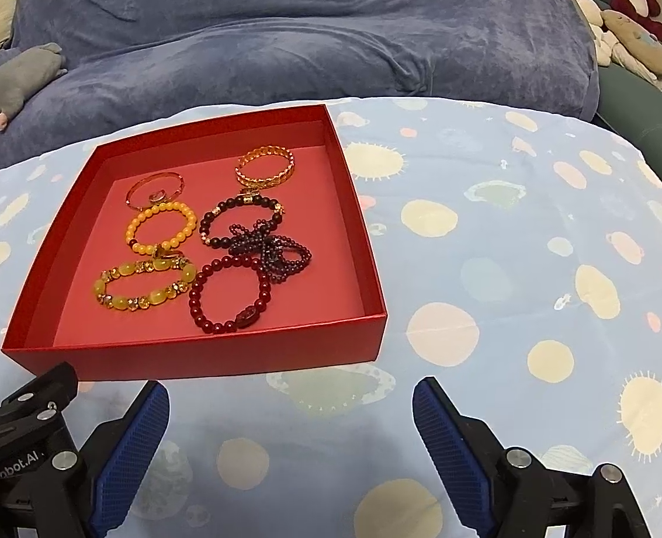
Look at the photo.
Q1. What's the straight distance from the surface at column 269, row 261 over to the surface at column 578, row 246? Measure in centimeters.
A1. They're about 26.8 cm apart.

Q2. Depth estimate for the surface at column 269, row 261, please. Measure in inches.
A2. Maybe 10.0 in.

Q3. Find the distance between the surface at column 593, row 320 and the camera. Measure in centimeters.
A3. The camera is 22.2 cm from the surface at column 593, row 320.

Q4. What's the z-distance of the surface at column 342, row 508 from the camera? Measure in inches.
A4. That's 6.1 in.

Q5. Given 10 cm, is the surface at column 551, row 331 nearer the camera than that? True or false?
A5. False.

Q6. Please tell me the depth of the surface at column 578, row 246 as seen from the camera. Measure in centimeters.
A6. Roughly 27.0 cm.

